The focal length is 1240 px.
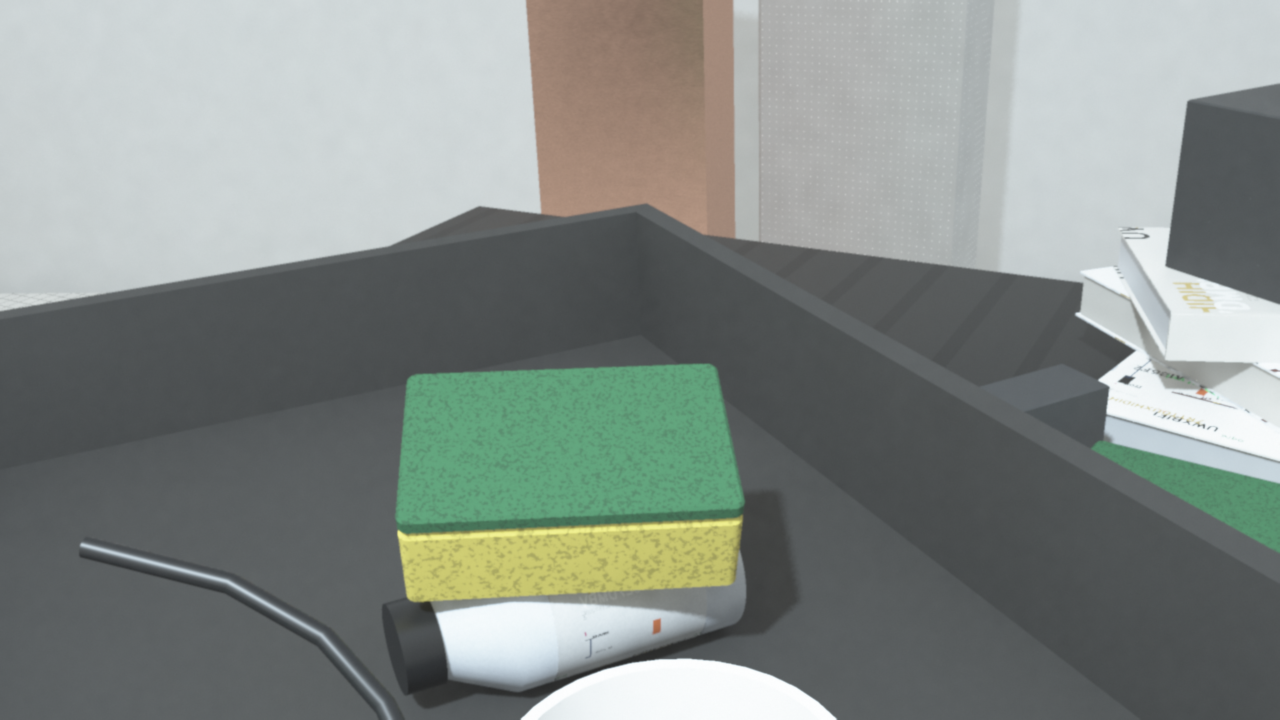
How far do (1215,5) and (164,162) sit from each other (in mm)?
2299

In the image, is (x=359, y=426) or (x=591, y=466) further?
(x=359, y=426)

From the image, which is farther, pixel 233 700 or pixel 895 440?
pixel 895 440

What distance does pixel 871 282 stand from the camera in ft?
2.545

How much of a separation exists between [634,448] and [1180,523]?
16.2cm

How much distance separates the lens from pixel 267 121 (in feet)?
9.138

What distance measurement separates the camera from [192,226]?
9.511ft

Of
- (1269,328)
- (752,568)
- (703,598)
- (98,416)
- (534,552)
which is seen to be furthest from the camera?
(98,416)

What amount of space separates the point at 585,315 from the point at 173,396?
216 mm

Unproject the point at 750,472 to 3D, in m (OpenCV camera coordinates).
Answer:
(0.049, 0.050, 0.548)

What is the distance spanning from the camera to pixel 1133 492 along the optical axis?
377 millimetres

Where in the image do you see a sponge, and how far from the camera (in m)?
(567, 482), 0.374 m

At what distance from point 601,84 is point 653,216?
1008mm

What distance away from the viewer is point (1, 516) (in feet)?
1.764

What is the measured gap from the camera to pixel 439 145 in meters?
2.776

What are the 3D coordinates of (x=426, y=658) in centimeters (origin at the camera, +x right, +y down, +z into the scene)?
(-6.6, 9.3, 38.7)

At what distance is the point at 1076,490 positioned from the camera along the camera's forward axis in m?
0.396

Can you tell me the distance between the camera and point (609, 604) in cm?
40.0
